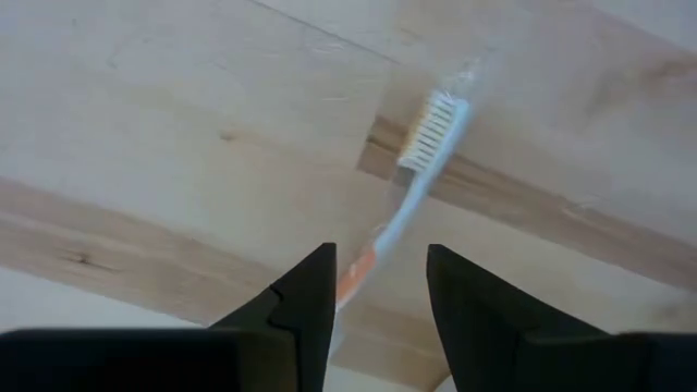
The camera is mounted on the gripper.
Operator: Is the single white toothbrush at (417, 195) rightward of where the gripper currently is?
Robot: yes
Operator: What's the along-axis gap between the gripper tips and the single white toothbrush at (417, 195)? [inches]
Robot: 1.4
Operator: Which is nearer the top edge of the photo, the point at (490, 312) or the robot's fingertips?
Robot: the robot's fingertips
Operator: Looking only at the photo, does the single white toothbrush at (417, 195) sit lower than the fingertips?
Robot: no
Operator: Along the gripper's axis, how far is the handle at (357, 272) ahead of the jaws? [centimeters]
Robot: 3.3
